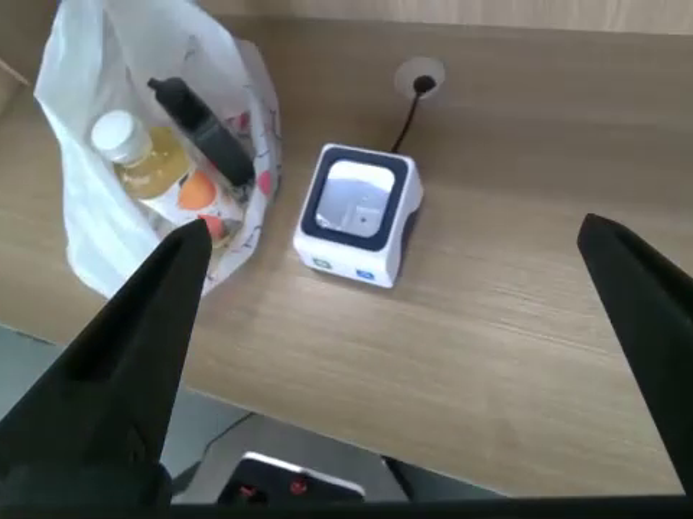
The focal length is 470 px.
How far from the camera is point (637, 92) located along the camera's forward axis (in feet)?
1.554

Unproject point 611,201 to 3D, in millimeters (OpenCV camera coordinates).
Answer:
(253, -56, 442)

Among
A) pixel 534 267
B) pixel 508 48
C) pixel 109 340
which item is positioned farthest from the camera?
pixel 508 48

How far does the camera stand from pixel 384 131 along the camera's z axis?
52.8cm

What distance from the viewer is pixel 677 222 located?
42.1 cm

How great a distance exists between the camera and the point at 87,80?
0.465 meters

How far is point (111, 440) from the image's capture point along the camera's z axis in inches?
2.74

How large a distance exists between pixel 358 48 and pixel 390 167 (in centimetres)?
23.6

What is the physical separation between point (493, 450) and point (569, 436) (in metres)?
0.063

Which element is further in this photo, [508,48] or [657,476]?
[508,48]

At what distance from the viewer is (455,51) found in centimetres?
54.5

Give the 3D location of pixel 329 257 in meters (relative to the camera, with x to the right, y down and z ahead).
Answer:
(-0.015, -0.002, 0.441)

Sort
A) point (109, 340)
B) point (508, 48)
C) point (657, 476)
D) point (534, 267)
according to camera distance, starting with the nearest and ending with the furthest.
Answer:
1. point (109, 340)
2. point (657, 476)
3. point (534, 267)
4. point (508, 48)

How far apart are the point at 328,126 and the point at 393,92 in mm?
85

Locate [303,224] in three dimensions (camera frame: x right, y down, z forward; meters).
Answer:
(-0.039, -0.033, 0.441)

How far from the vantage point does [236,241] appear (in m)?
0.478

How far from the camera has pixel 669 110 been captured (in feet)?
1.508

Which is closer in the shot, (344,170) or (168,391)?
(168,391)

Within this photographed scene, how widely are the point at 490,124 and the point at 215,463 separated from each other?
35.64 inches

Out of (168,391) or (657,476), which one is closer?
(168,391)

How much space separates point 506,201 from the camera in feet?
1.531

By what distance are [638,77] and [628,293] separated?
495 mm

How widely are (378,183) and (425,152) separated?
4.15 inches
